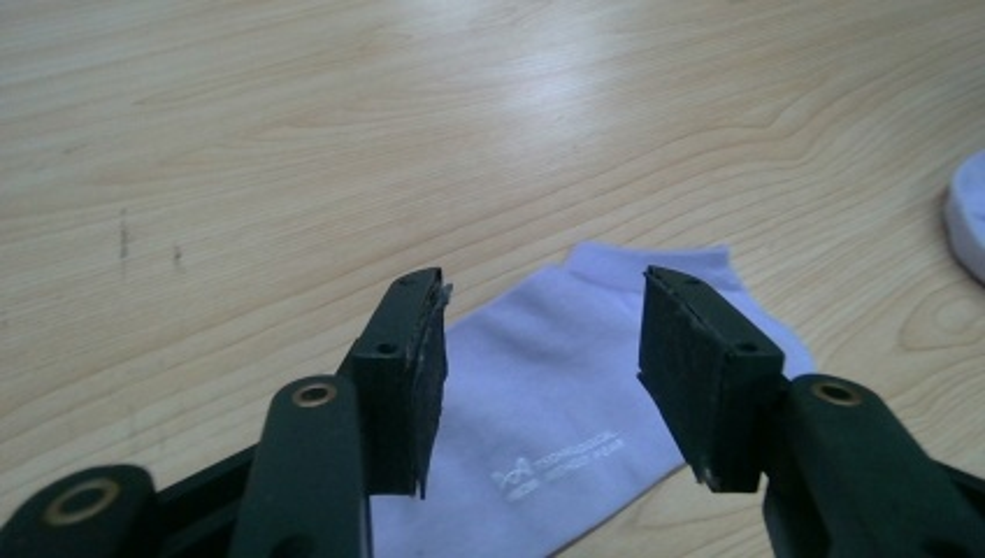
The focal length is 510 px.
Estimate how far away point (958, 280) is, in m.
0.21
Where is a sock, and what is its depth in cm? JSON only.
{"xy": [556, 445], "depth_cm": 16.4}
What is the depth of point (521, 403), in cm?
17.0
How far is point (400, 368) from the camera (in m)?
0.07
